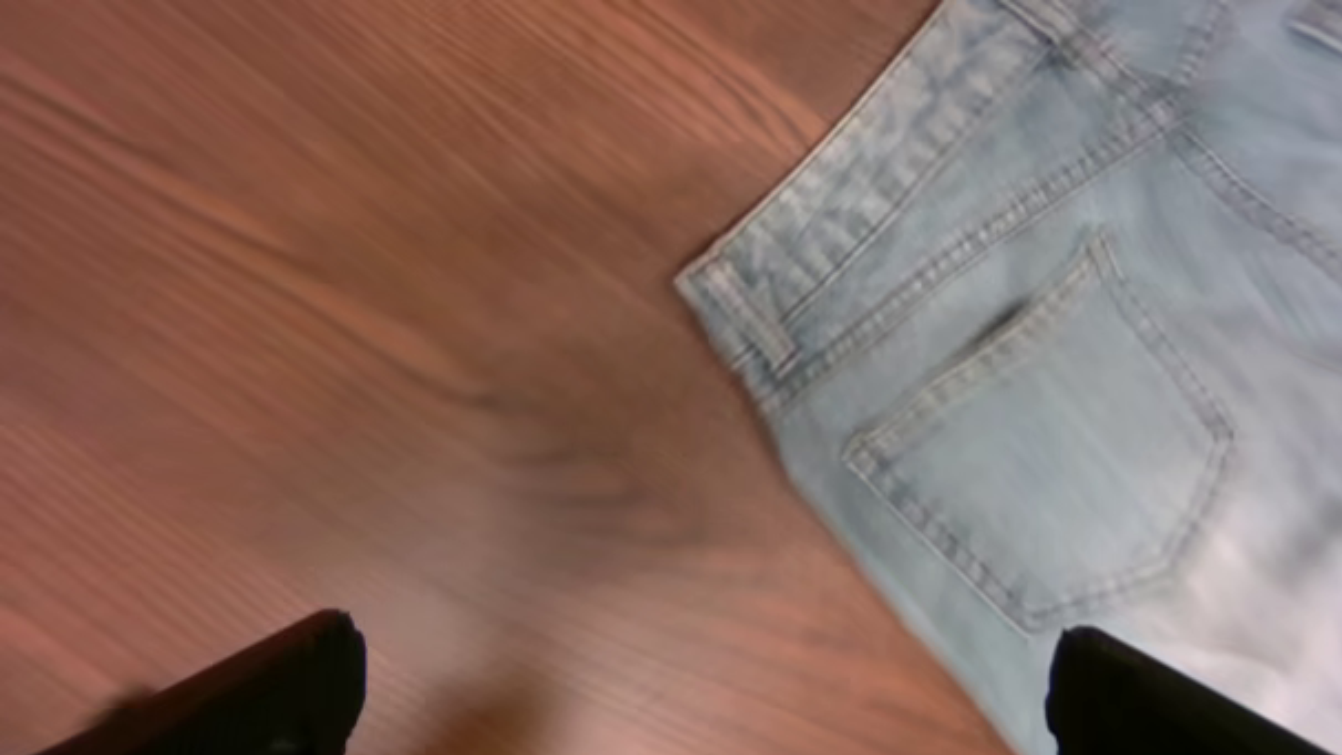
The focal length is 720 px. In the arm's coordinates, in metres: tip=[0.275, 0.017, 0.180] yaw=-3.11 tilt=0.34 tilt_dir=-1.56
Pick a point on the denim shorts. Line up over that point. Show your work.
Denim shorts: at (1055, 306)
Going straight down, the gripper lands at: (705, 428)
Offset right in the image: about 0.135 m
Offset up in the image: about 0.051 m
Image right, in the arm's axes = (cos(yaw), sin(yaw)) = (cos(-3.11), sin(-3.11)) = (-1.000, -0.032)
Image up, in the arm's axes = (-sin(yaw), cos(yaw)) = (0.032, -1.000)
Move = offset right * image right + offset up * image up = 0.135 * (-1.000, -0.032) + 0.051 * (0.032, -1.000) = (-0.133, -0.055) m
Target = tip + move = (0.275, 0.017) + (-0.133, -0.055) = (0.142, -0.038) m
Distance to move = sqrt((-0.133)^2 + (-0.055)^2) = 0.144 m
Lined up already (within 0.02 m)? 0.144 >= 0.02, so no
